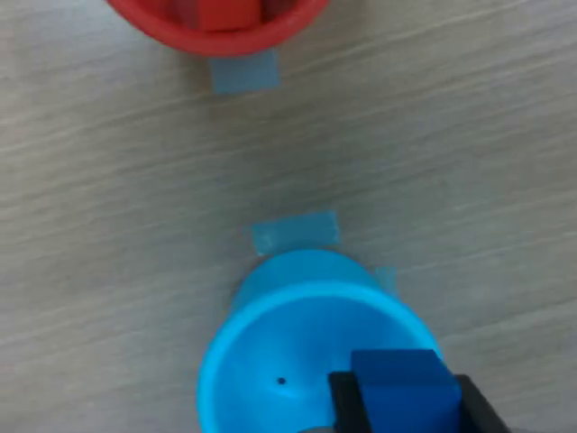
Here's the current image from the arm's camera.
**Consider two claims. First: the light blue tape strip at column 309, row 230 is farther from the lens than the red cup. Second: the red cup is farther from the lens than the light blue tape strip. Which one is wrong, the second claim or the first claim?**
The second claim

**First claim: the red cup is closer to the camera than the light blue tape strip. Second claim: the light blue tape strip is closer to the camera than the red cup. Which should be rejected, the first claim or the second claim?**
The second claim

